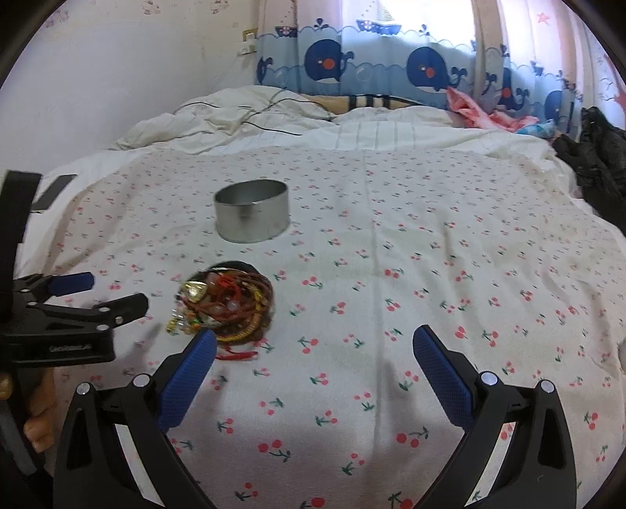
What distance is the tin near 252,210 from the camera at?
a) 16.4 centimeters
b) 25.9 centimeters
b
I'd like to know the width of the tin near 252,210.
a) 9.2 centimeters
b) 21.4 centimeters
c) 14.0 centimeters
a
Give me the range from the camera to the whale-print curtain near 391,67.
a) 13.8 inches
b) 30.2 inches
b
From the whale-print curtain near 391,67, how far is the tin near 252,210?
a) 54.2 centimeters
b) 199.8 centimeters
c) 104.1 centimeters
c
